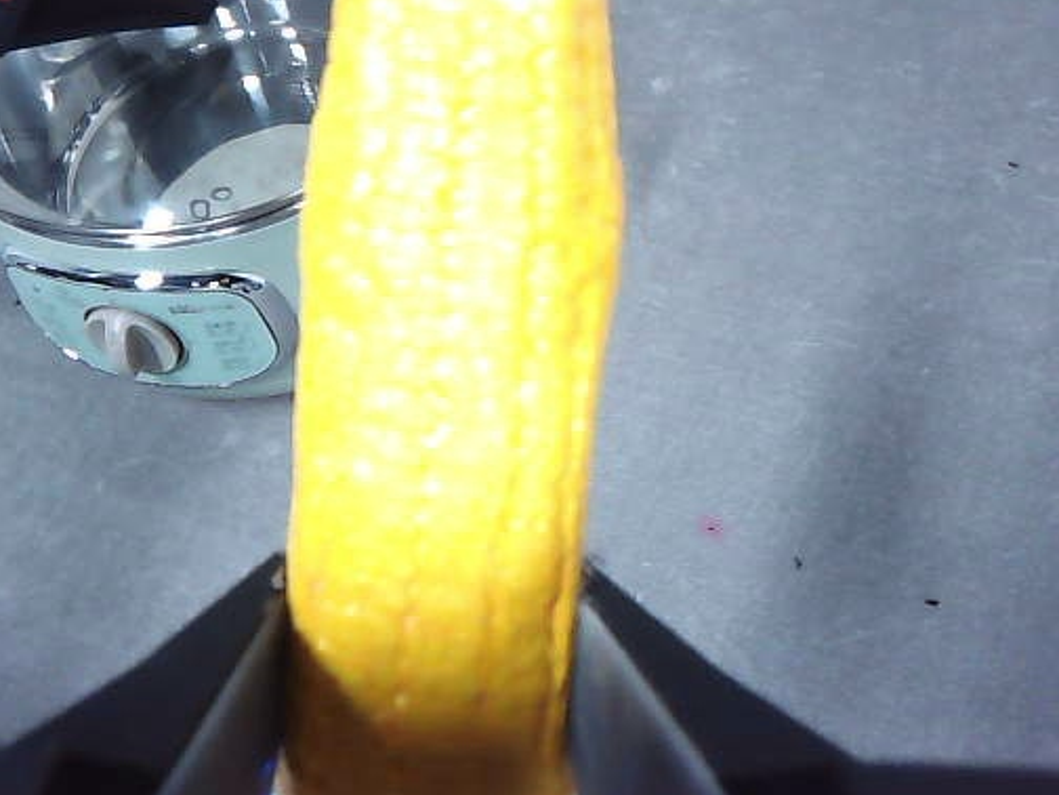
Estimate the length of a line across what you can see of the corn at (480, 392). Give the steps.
Real size ~ 3.3 cm
Edges: (296, 385), (598, 398)
Apparent size = sqrt((598 - 296)**2 + (398 - 385)**2) = 302 px
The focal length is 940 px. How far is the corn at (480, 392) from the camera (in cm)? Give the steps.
Distance from the camera = focal length * real size / apparent size = 940 * 3.3 / 302 = 10.3 cm
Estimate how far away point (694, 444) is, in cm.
43.5
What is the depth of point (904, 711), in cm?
37.2
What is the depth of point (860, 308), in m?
0.460
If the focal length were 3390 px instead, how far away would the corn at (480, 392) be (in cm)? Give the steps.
Distance from the camera = focal length * real size / apparent size = 3390 * 3.3 / 302 = 37.0 cm
